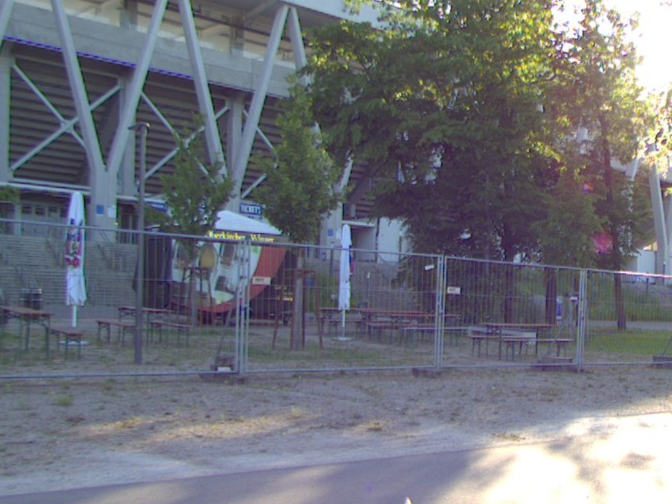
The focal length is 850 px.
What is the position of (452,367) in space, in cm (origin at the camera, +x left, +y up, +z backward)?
(-214, -204, -1544)

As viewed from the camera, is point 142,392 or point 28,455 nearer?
point 28,455

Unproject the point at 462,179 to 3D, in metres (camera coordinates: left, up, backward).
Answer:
(-4.67, 2.56, -31.13)

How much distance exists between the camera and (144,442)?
7733mm

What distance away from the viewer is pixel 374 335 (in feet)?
78.6

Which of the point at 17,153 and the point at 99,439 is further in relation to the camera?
the point at 17,153

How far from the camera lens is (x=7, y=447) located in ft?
23.9

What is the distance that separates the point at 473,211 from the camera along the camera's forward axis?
96.8 feet

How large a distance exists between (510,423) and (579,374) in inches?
241

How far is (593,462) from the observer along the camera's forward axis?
7.10m

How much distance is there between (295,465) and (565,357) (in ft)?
44.0

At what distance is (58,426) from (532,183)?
2817cm

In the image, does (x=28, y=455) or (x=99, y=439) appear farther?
(x=99, y=439)

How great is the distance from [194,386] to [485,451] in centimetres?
472

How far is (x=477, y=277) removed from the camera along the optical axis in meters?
29.9

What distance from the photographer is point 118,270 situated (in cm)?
4625

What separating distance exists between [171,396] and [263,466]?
3.82 m

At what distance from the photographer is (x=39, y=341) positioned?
60.7 ft

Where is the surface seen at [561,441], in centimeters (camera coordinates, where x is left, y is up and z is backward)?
(-226, -182, -819)

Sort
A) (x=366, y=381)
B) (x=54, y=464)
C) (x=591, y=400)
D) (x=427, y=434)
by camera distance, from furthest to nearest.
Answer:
1. (x=366, y=381)
2. (x=591, y=400)
3. (x=427, y=434)
4. (x=54, y=464)

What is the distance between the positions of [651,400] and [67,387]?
25.4 feet

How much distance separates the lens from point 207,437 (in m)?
7.92

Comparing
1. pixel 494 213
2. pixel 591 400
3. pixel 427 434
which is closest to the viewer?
pixel 427 434
